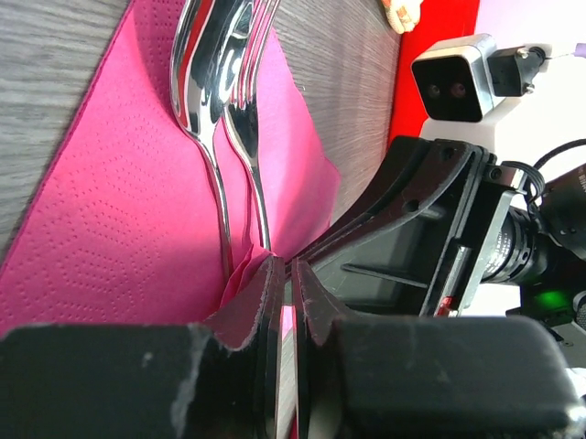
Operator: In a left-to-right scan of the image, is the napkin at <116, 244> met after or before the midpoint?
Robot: before
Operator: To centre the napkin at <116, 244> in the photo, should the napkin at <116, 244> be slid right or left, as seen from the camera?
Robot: right
